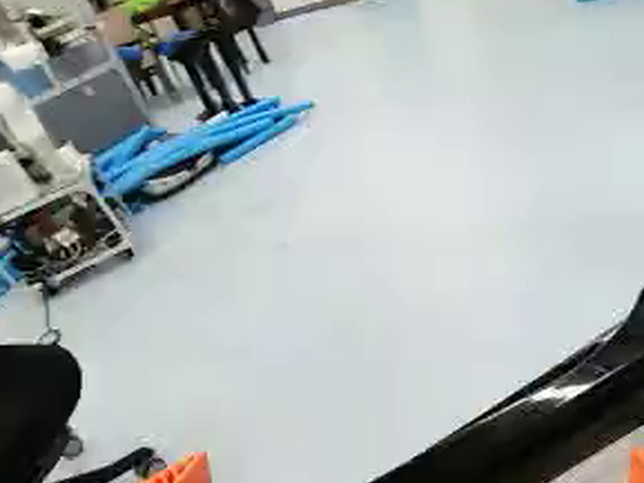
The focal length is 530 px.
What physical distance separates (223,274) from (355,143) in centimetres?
118.2

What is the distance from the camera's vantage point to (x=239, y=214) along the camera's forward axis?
281.0 centimetres

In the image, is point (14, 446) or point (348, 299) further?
point (348, 299)

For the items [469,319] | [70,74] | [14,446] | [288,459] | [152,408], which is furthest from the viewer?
[70,74]

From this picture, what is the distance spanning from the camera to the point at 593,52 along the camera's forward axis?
3002 mm

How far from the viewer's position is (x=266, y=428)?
1422 mm

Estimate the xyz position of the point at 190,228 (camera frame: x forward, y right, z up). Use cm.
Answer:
(289.7, -64.0, 4.6)

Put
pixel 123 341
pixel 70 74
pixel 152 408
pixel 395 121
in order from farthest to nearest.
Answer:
1. pixel 70 74
2. pixel 395 121
3. pixel 123 341
4. pixel 152 408

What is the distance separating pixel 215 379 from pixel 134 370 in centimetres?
37.8

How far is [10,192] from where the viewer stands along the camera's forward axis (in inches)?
104.96

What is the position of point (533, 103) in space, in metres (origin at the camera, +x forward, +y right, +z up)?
(2.690, 1.057, 0.687)

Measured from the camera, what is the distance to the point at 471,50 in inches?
151.00

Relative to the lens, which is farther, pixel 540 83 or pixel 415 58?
pixel 415 58

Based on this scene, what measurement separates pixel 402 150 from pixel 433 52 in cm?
165.9

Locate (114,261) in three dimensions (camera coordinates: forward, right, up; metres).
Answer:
(2.901, -1.008, -0.123)

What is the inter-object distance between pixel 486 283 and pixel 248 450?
2.795 feet

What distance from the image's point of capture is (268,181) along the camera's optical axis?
3.067 m

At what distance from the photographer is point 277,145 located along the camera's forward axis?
3547mm

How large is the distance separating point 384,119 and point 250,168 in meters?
0.828

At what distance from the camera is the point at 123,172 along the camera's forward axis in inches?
137.49

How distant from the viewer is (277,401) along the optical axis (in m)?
1.502

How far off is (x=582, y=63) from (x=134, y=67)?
3246 mm

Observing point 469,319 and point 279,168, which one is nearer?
point 469,319
